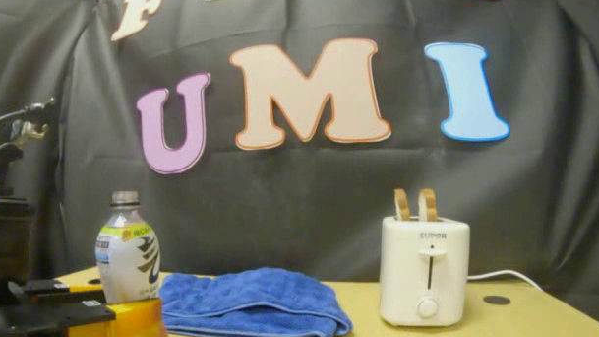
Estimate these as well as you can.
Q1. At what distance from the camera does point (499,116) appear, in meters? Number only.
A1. 0.632

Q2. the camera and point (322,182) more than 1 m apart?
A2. no

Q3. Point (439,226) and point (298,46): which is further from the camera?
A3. point (298,46)

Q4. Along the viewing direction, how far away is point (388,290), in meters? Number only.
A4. 0.415

